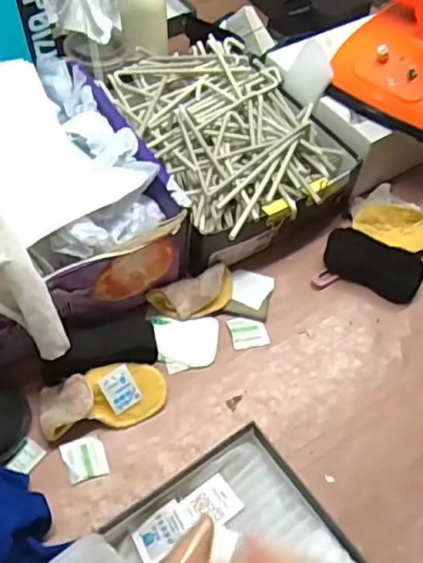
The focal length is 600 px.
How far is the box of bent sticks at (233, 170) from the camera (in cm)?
82.9
